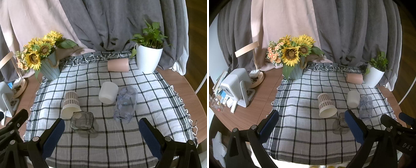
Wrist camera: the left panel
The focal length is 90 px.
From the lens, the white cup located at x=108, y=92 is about 33.3 centimeters away.
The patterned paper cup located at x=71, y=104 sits 29.9 centimeters from the camera.
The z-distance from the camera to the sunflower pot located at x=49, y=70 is 46.3 centimeters.
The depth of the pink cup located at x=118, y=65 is 46.4 centimeters.
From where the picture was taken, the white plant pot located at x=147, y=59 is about 41.3 centimeters away.
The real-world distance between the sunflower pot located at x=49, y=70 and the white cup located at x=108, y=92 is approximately 35.7 centimeters.
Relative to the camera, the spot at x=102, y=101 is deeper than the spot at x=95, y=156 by 12.7 centimeters.
